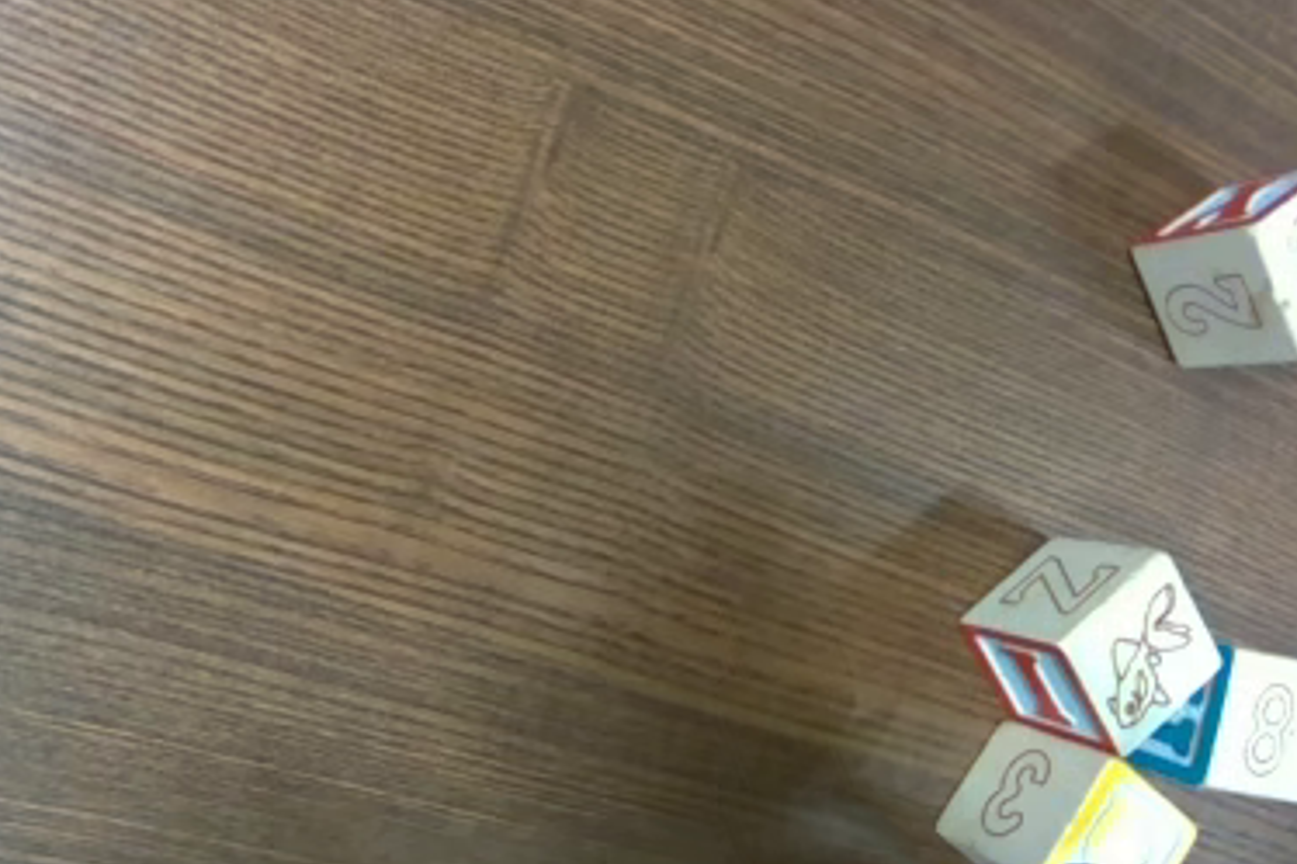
1. Suppose someone pokes the block seen at (1264, 268) so it slides right in the picture; does it go toward the centre or away from the centre of the frame? Format: JSON
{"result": "away from the centre"}
2. Suppose you stand behind the camera facing the same way. Which shoulder, left or right, is the cube seen at (1087, 633) closer to? Format: JSON
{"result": "right"}
